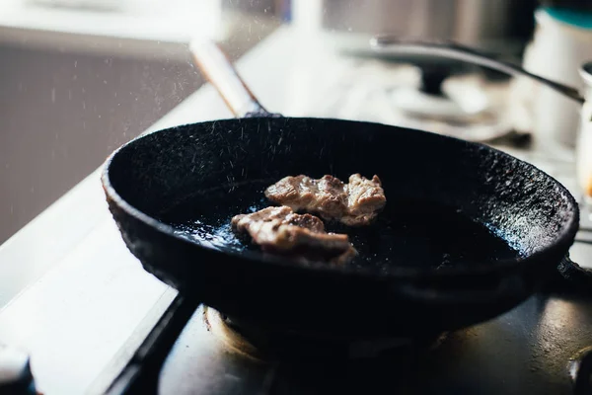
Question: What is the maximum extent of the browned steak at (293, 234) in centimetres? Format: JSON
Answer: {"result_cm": 6.5}

